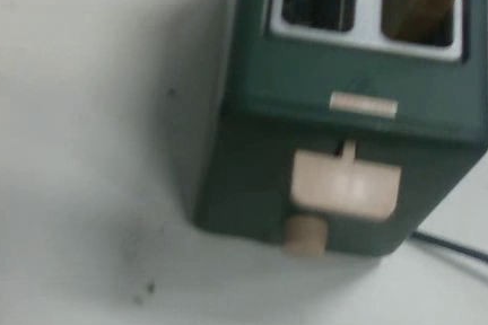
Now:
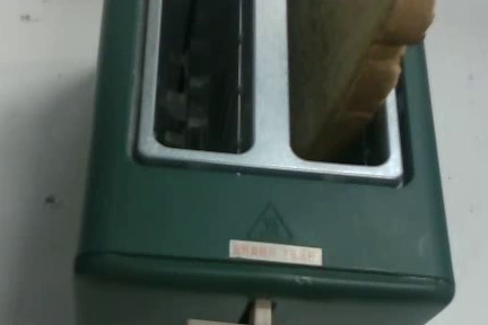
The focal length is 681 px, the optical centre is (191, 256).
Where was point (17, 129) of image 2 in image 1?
[147, 34]
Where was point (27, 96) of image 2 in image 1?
[156, 8]
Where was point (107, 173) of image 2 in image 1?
[246, 42]
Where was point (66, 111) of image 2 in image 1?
[186, 21]
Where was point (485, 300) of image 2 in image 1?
out of view
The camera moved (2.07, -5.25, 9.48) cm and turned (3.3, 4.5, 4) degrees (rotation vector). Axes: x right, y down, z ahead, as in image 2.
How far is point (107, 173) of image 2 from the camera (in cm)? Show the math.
In image 1: (246, 42)
Lens distortion: small
Without the rotation = (246, 42) rotated by (-3.3, -4.5, -4) degrees = (179, 83)
Parallax in y = 83 - 173 = -90 px
Pixels from centre = 83 - 256 = -173 px
Depth = (focal length × move down - pixels from centre × move ahead) / parallax = (681 × (-5.25) - (-173) × 9.48) / (-90) = (-3575.25 - (-1640.04)) / (-90) = -1935.21 / (-90) = 21.5 cm
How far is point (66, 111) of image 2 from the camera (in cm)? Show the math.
In image 1: (186, 21)
Lens distortion: small
Without the rotation = (186, 21) rotated by (-3.3, -4.5, -4) degrees = (118, 66)
Parallax in x = 118 - 66 = 52 px
Pixels from centre = 118 - 191 = -73 px
Depth = (focal length × move right - pixels from centre × move ahead) / parallax = (681 × 2.07 - (-73) × 9.48) / 52 = (1409.67 - (-692.04)) / 52 = 2101.71 / 52 = 40.4 cm
